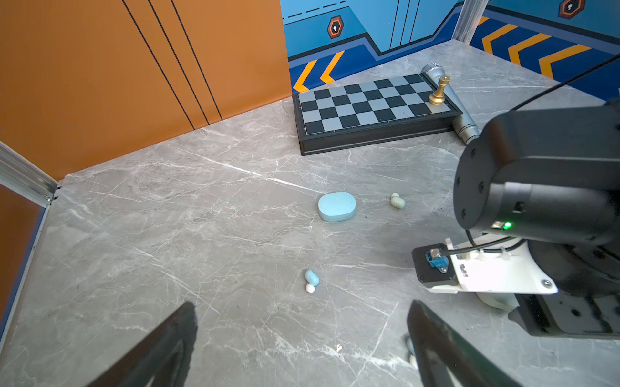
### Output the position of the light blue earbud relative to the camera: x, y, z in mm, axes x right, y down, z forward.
(12, 113, 289)

